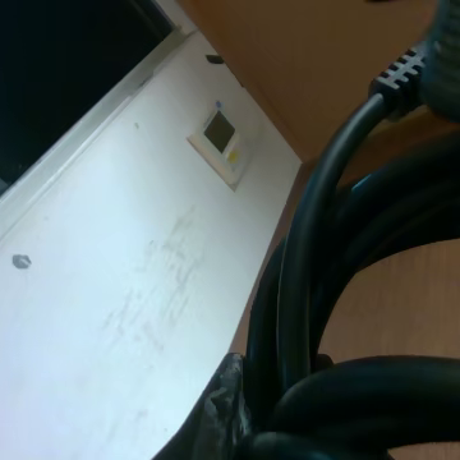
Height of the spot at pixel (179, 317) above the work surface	109 mm.
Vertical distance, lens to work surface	415 mm.
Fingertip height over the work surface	346 mm.
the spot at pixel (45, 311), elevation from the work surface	275 mm.
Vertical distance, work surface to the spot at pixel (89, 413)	162 mm.
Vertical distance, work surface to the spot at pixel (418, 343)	0 mm.
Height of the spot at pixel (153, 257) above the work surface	195 mm.
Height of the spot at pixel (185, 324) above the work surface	95 mm.
